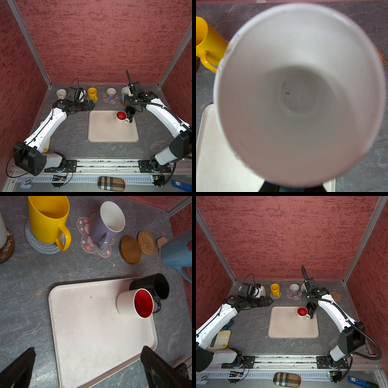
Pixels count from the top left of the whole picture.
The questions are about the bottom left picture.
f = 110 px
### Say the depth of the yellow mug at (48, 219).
204 mm

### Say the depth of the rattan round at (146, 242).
509 mm

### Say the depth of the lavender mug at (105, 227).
298 mm

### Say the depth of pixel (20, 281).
256 mm

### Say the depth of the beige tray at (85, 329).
321 mm

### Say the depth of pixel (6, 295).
240 mm

